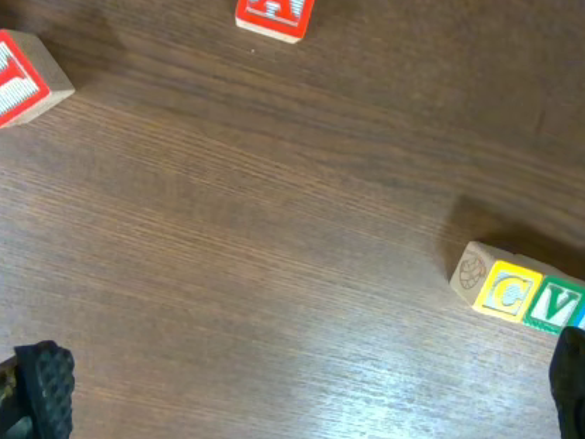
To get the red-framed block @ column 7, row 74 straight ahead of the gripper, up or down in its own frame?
up
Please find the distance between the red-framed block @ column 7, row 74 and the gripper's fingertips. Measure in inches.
6.8 inches
